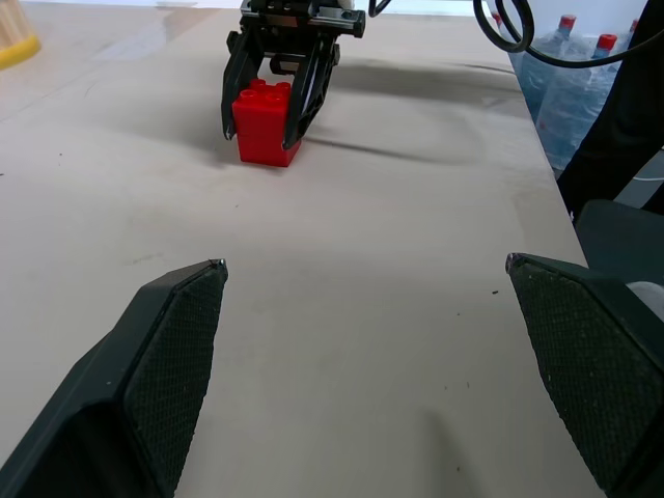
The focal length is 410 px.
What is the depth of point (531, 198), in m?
0.235
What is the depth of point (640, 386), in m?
0.060
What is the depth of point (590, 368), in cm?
7.1
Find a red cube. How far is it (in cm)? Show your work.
Location: (263, 126)
Opposite edges: (258, 79), (271, 166)
Span in pixels = sqrt((271 - 258)^2 + (166 - 79)^2) = 88 px
True span: about 5.2 cm
Depth = focal length * true span / span in pixels = 410 * 5.2 / 88 = 24.2 cm
